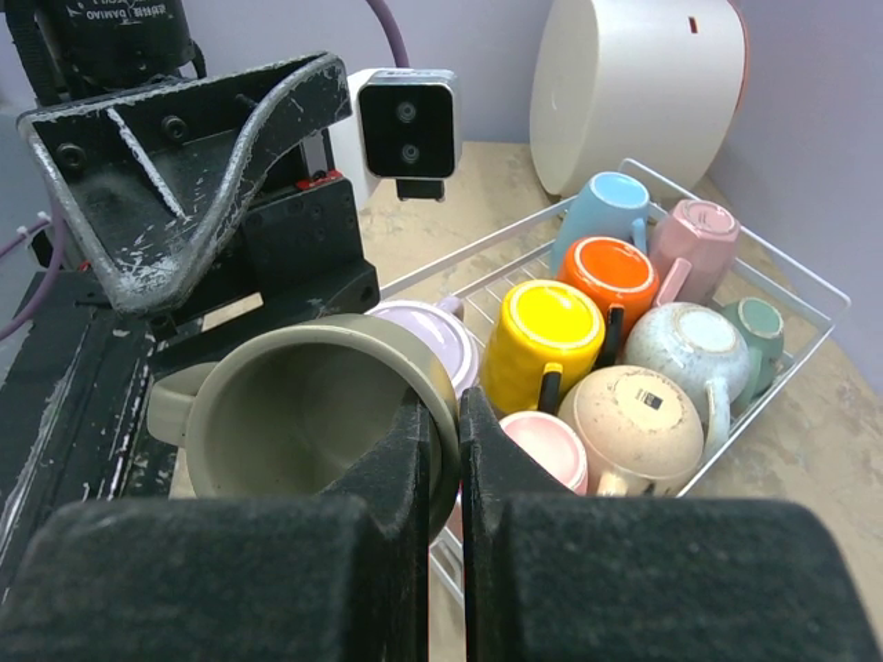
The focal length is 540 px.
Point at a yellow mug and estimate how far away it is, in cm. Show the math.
Location: (547, 337)
Endpoints: (492, 334), (589, 369)
Apparent size = √((589 - 492)² + (369 - 334)²) = 103 px
Physical size ≈ 7.8 cm
Distance from the camera = focal length · physical size / apparent size = 540 · 7.8 / 103 = 40.9 cm
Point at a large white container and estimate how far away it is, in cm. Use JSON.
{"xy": [639, 79], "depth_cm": 56.2}
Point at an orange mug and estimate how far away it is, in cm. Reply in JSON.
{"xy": [604, 268], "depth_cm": 46.0}
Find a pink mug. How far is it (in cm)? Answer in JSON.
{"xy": [694, 244], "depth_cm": 47.1}
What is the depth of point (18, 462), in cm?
41.1
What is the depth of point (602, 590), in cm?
3.1
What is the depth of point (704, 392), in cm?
40.1
